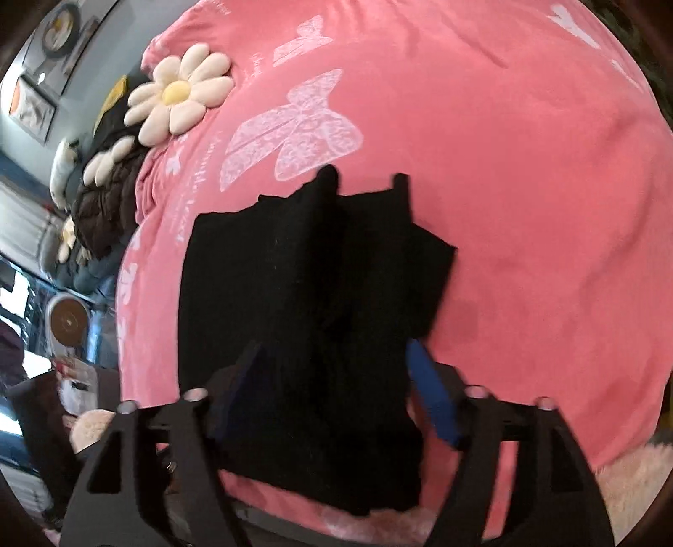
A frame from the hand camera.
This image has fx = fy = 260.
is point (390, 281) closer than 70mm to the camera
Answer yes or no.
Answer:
No
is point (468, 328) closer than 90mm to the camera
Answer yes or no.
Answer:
No
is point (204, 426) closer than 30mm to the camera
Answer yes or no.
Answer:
No
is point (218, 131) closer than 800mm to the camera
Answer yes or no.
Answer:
Yes
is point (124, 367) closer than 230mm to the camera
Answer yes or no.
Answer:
No
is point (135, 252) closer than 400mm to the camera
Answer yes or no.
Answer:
No
